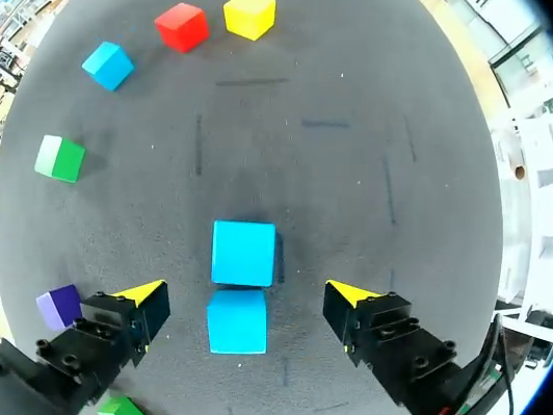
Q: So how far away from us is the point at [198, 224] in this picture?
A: 128 millimetres
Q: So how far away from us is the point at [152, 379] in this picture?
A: 113 millimetres
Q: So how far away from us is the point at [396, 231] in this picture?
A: 139 millimetres
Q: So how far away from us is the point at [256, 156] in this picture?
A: 134 millimetres
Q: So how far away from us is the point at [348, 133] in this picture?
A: 141 millimetres
